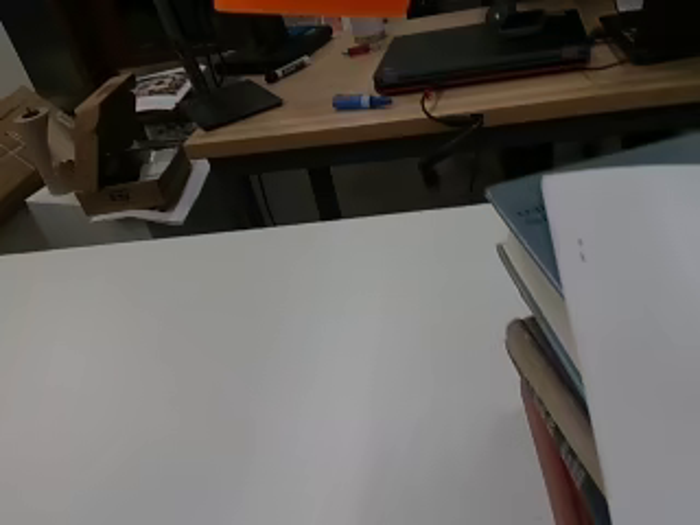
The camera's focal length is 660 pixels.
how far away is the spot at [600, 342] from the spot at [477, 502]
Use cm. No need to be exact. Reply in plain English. Straight-line distance, the spot at [477, 502] to the spot at [600, 342]: 16cm.
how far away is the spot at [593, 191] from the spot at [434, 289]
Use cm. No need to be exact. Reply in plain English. Straight-line distance, the spot at [434, 289] to the spot at [593, 191]: 25cm.
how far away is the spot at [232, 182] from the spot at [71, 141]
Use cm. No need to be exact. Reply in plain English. Straight-line distance, the spot at [71, 141] to the spot at [232, 182]: 54cm.
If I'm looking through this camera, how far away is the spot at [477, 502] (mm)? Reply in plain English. Measured from the camera, the spot at [477, 502] is 360mm away.
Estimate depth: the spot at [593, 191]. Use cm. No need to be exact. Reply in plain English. The camera is separated from the spot at [593, 191] by 27cm.
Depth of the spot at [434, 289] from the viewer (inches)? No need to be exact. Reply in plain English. The spot at [434, 289] has a depth from the camera of 20in.
